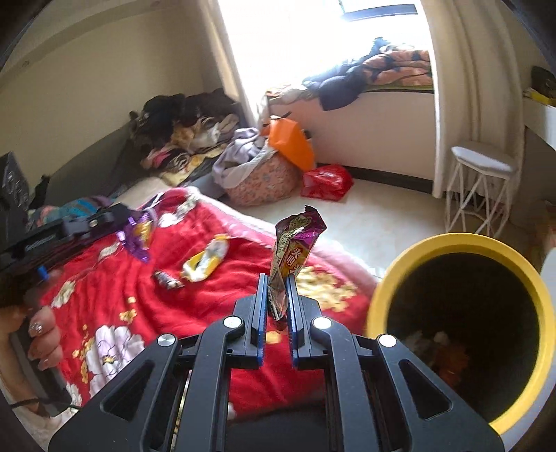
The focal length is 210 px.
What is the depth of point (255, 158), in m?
1.37
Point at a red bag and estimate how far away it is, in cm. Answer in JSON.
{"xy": [329, 182], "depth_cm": 135.6}
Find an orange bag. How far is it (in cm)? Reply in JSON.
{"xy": [286, 137], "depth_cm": 135.6}
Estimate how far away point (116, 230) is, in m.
0.15
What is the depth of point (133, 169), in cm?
170.8
